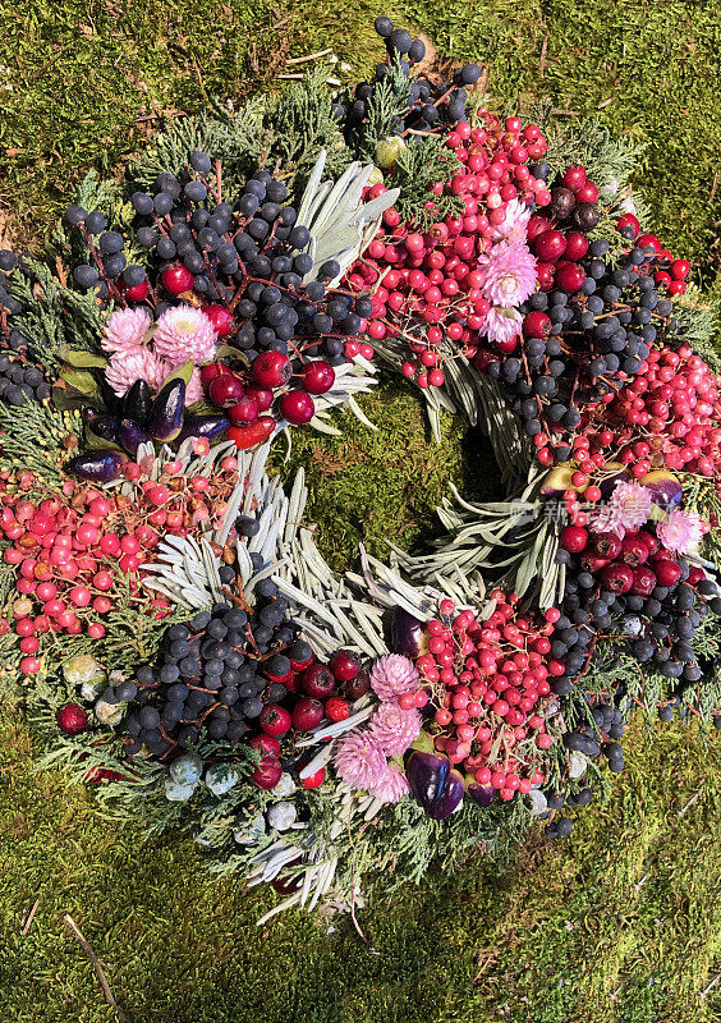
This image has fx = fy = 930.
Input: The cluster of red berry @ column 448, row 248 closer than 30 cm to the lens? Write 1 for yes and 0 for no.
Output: 0
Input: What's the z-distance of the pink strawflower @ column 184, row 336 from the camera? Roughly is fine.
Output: 42 cm.
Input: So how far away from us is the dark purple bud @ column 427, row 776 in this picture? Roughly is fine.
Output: 46 cm.
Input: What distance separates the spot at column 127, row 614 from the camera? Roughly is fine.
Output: 44 cm.
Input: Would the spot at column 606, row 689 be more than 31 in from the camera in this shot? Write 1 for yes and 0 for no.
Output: 0
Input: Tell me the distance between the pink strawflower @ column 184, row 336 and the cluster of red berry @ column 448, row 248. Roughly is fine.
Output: 14 cm.
